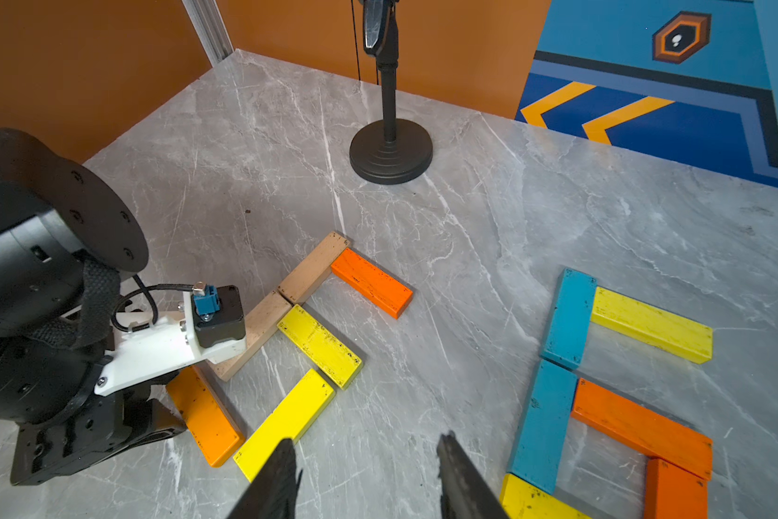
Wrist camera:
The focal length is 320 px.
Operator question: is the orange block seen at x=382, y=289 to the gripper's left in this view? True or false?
false

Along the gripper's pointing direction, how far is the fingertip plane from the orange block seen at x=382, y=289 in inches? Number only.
8.7

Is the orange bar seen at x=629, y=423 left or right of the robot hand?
right

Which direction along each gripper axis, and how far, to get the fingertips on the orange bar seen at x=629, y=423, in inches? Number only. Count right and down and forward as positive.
[7.8, 4.5, 4.3]

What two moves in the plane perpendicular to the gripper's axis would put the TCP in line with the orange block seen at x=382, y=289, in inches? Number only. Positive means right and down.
[0.5, 2.7]

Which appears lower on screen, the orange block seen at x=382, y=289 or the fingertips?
the fingertips

